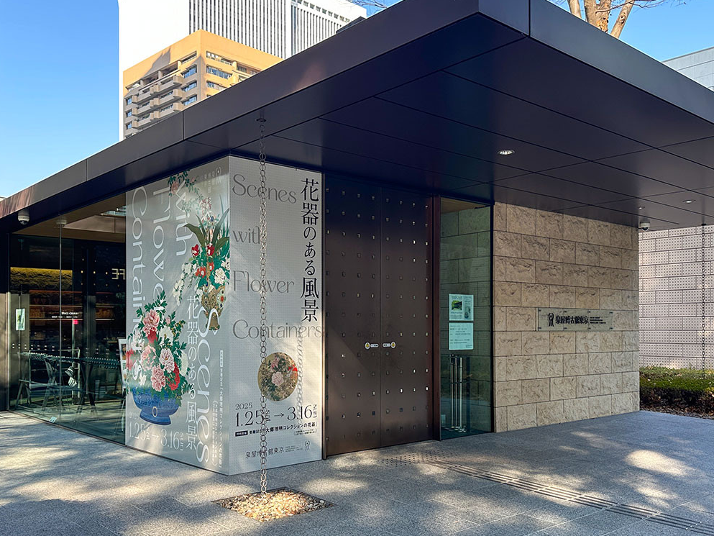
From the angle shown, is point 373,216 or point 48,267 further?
point 48,267

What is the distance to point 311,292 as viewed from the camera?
22.3 feet

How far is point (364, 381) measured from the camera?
7.15m

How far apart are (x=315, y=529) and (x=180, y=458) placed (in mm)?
2570

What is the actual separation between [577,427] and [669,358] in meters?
6.99

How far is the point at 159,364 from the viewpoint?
7033mm

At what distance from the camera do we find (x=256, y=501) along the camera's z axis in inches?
206

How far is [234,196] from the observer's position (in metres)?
6.17

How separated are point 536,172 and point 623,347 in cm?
529

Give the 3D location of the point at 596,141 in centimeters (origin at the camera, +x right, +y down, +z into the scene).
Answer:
(211, -112, 582)

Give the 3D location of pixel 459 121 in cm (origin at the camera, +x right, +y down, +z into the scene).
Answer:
(81, -116, 522)

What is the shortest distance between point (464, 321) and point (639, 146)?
3273 mm

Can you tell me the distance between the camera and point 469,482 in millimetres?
5993

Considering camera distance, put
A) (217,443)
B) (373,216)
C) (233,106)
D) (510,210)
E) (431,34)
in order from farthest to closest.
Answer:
(510,210) > (373,216) > (217,443) > (233,106) > (431,34)

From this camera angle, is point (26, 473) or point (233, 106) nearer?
point (233, 106)

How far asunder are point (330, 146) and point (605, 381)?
694 cm

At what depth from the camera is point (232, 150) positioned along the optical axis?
6.08 m

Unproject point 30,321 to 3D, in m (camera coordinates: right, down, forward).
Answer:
(-5.13, 0.84, 10.08)

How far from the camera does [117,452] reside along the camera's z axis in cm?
722

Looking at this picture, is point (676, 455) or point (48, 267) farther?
point (48, 267)

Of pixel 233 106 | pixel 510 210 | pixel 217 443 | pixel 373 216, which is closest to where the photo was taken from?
pixel 233 106

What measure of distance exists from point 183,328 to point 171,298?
15.9 inches

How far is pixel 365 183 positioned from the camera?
7371 millimetres
